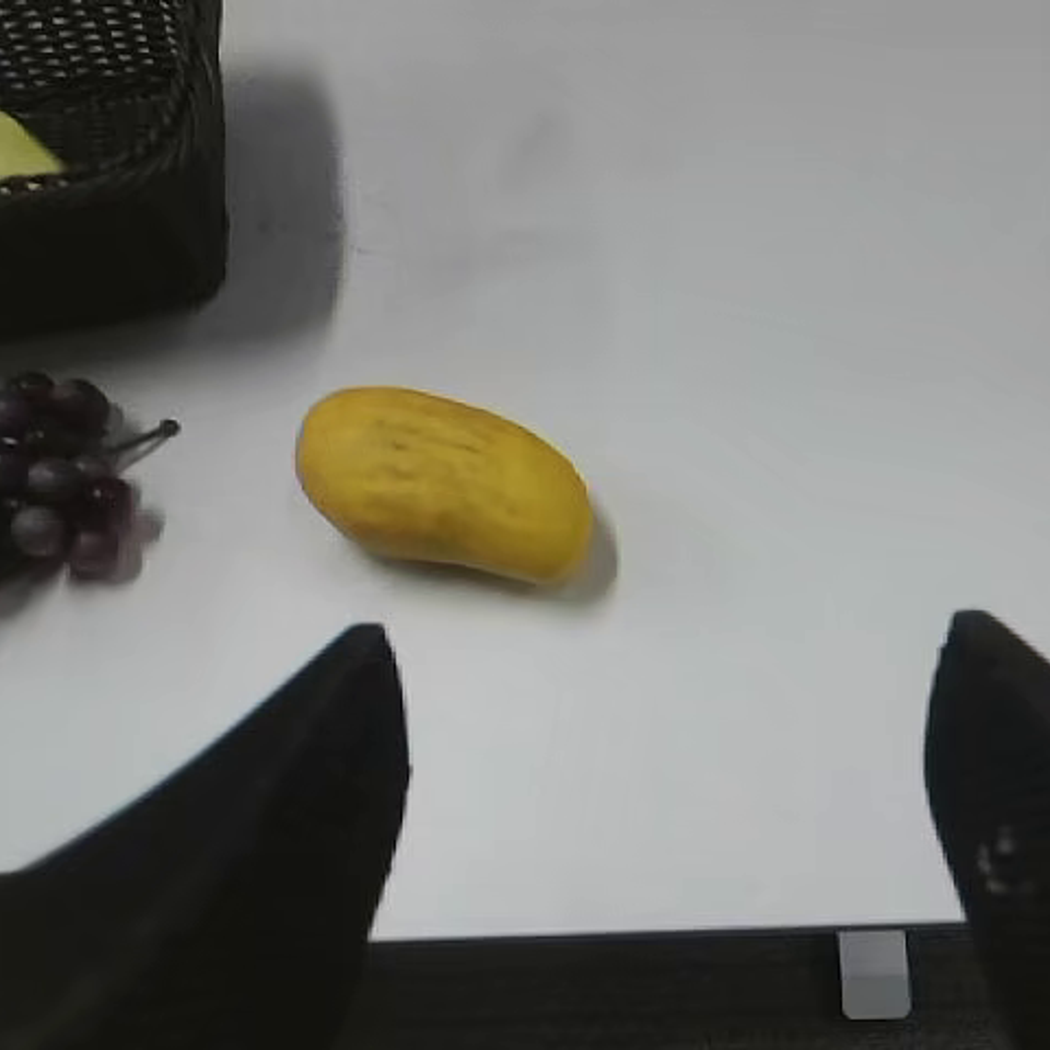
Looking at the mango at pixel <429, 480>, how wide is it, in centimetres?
Maybe 6 centimetres.
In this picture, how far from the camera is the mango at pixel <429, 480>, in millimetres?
Its depth is about 363 millimetres.
